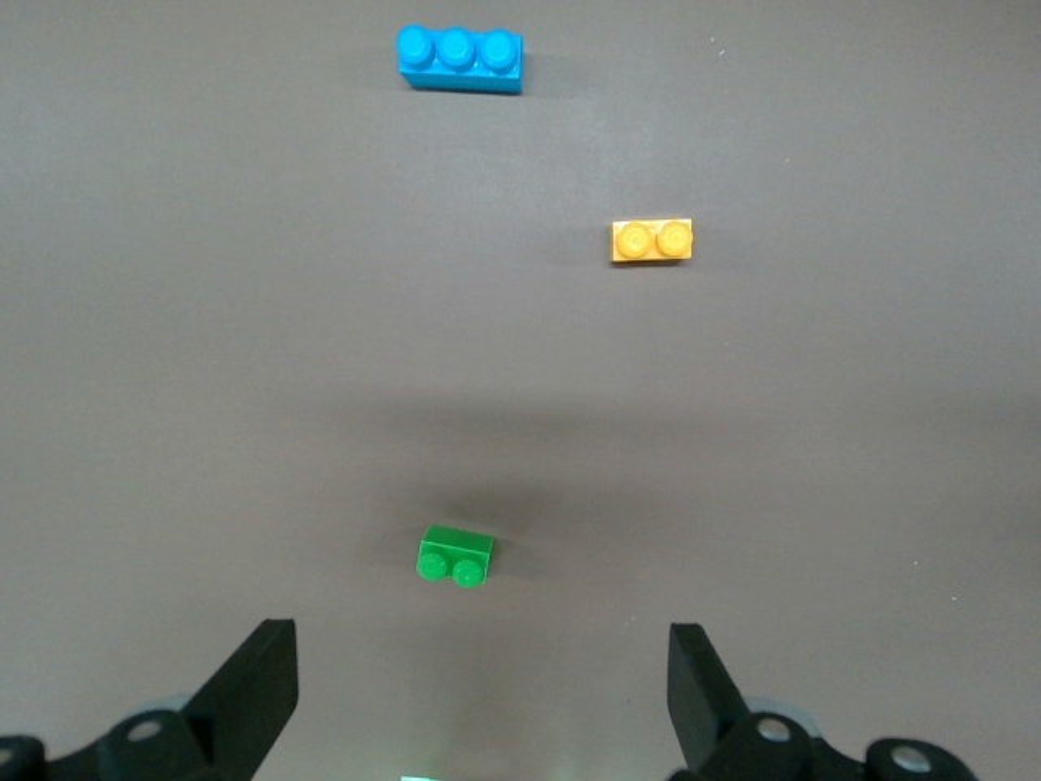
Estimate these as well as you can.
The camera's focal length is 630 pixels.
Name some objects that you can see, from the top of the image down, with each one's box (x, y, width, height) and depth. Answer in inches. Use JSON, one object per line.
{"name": "blue toy brick", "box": [397, 24, 127, 70], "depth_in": 18.4}
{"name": "yellow toy brick", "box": [612, 218, 83, 46], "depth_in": 19.4}
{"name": "green toy brick", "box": [416, 526, 78, 61], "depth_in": 22.0}

